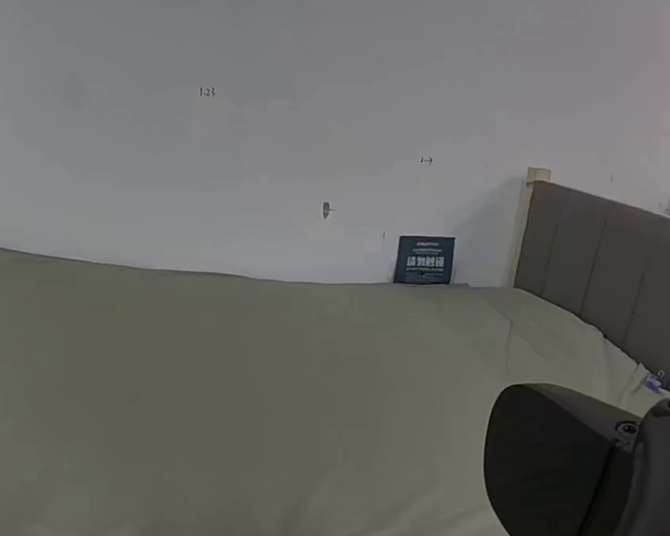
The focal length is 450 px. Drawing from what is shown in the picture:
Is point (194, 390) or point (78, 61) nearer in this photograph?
point (194, 390)

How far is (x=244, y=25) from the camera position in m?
1.007

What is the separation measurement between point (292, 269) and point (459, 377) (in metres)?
0.601

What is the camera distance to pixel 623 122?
53.82 inches

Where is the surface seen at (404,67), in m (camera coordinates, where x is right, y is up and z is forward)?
(0.204, 0.527, 1.136)

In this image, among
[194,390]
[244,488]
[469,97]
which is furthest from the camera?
[469,97]

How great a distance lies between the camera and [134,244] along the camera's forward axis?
113.4 centimetres

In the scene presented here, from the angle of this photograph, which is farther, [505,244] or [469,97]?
[505,244]

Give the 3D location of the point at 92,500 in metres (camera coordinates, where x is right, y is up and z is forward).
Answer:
(-0.245, -0.273, 0.415)

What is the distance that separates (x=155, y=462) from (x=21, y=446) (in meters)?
0.169

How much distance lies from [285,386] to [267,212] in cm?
58.5

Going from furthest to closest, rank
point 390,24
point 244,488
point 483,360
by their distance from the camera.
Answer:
point 390,24, point 483,360, point 244,488

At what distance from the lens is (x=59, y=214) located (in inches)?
41.83

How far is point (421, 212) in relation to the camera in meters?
1.285

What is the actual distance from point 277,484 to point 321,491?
5.3 cm

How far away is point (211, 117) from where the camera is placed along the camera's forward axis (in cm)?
107.0

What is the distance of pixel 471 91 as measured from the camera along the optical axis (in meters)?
1.200

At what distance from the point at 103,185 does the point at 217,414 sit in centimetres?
75.5

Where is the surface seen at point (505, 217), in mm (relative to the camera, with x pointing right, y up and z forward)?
(532, 134, 1355)

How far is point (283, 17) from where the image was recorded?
1.022 metres

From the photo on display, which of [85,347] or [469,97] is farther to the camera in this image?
[469,97]

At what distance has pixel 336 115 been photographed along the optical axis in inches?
44.86

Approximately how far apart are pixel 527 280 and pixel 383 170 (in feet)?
1.707
